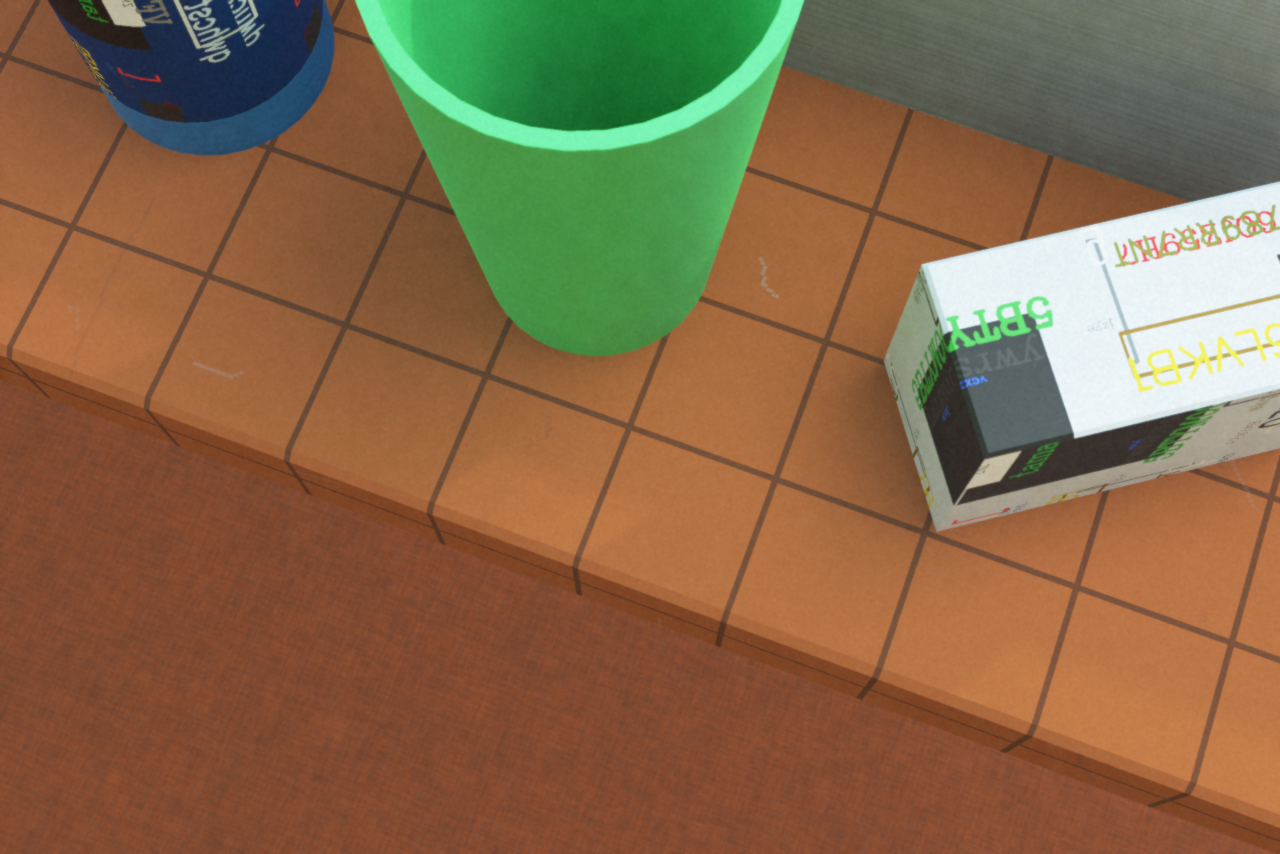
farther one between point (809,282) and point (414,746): point (414,746)
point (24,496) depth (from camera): 49.3 in
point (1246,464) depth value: 13.6 in
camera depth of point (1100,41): 12.7 in
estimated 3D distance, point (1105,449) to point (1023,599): 1.7 in
